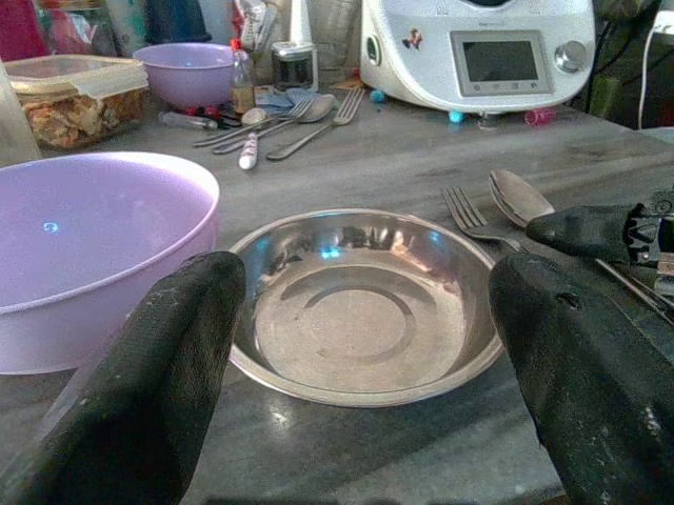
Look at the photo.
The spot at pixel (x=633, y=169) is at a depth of 40.2 cm.
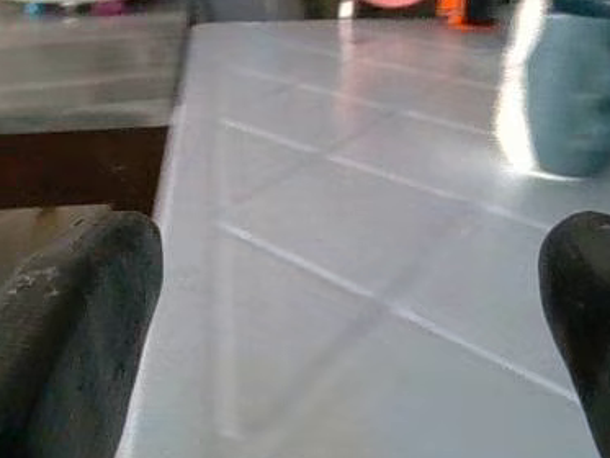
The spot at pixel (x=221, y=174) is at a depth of 38.6 cm.
